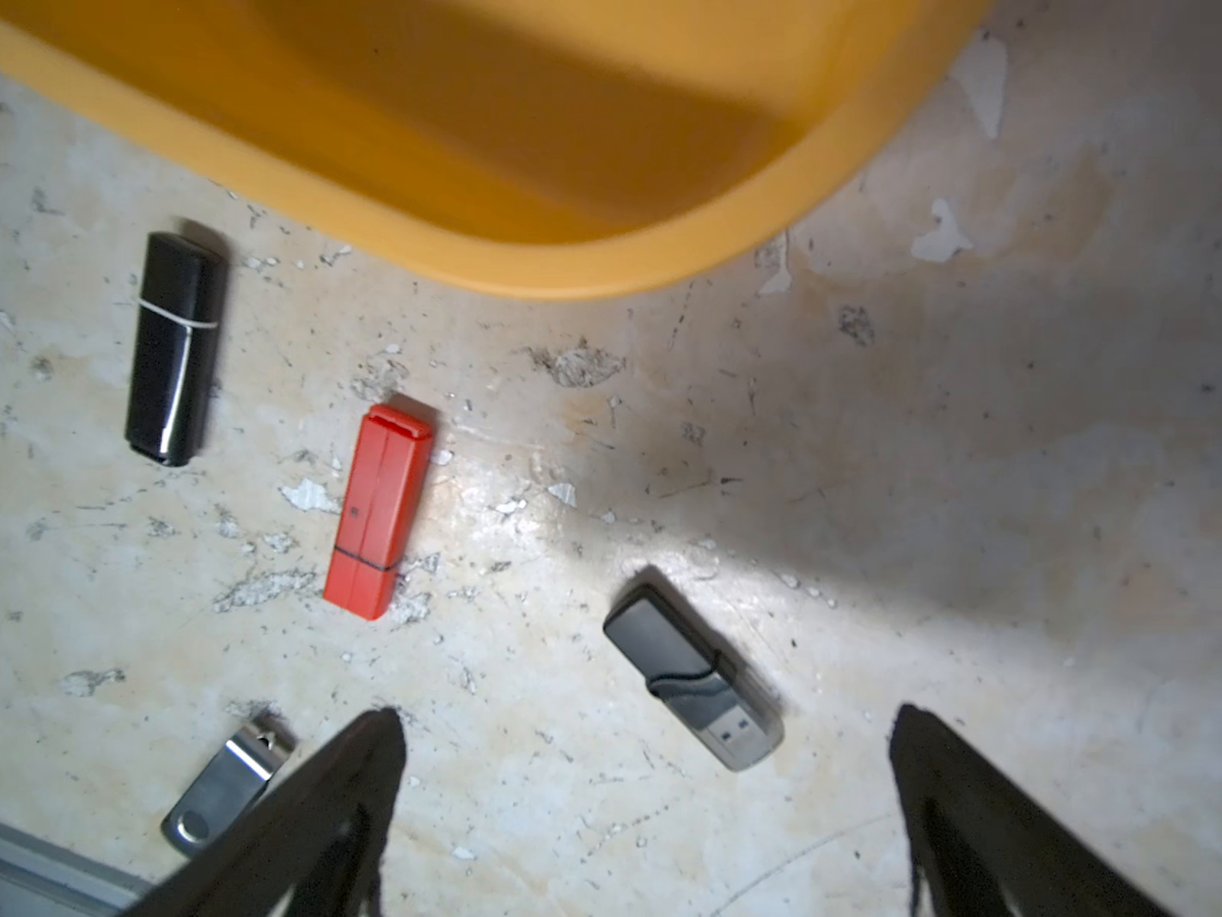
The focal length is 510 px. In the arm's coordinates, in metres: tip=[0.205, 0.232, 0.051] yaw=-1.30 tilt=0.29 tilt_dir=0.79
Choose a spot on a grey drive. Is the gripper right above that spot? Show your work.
Grey drive: pixel (694, 675)
Where the gripper would land: (646, 632)
Gap right in the picture ≈ 0.013 m
Gap up in the picture ≈ -0.011 m
Picture right, in the arm's axes = (cos(yaw), sin(yaw)) = (cos(-1.30), sin(-1.30)) = (0.267, -0.964)
Picture up, in the arm's axes = (-sin(yaw), cos(yaw)) = (0.964, 0.267)
Move = gap right × picture right + gap up × picture up = 0.013 × (0.267, -0.964) + (-0.011) × (0.964, 0.267) = (-0.007, -0.015) m
Goal = tip + move = (0.205, 0.232) + (-0.007, -0.015) = (0.198, 0.217) m
Length of the move = √((-0.007)² + (-0.015)²) = 0.017 m
Lined up (within 0.02 m)? 0.017 < 0.02, so yes
